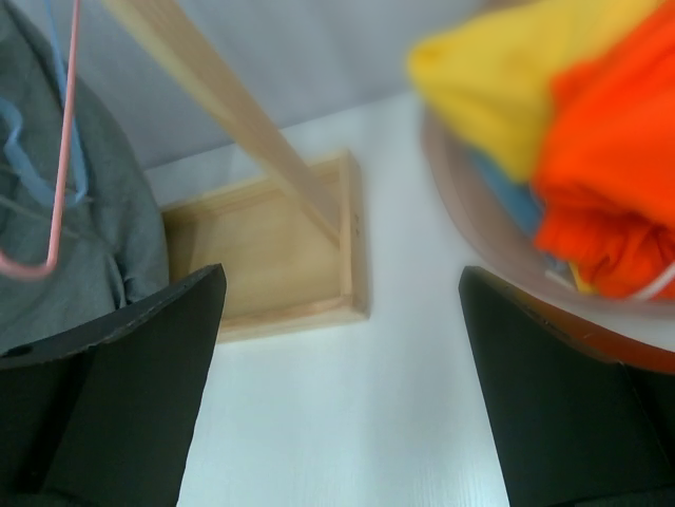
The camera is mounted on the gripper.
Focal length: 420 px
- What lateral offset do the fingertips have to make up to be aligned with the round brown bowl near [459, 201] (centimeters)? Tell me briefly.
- Roughly 14.3 centimeters right for the round brown bowl near [459, 201].
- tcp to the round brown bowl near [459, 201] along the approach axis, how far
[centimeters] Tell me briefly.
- About 27.3 centimeters along the axis.
